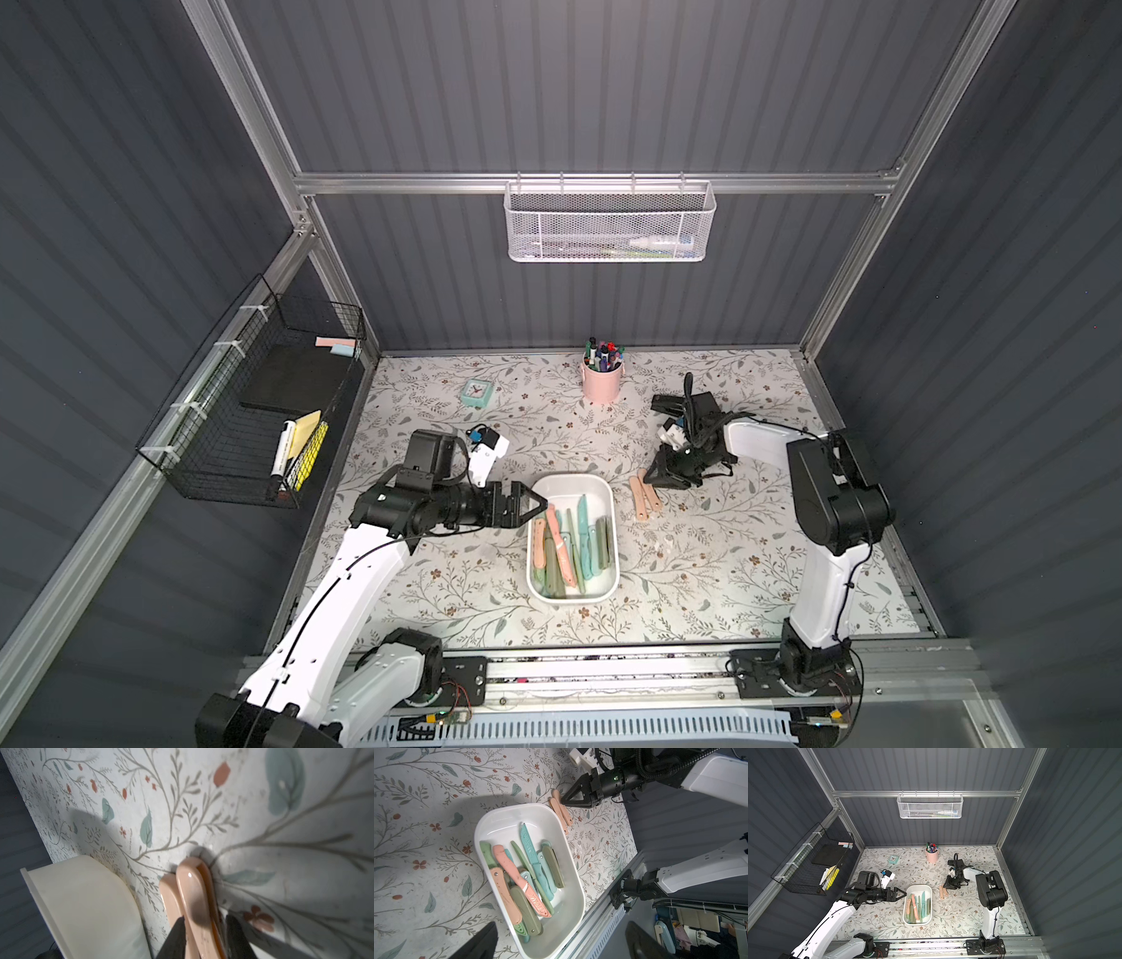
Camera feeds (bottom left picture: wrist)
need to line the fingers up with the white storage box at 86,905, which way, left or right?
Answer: Left, I think.
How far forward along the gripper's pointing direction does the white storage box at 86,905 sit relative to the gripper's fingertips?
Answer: About 3.8cm along the axis.
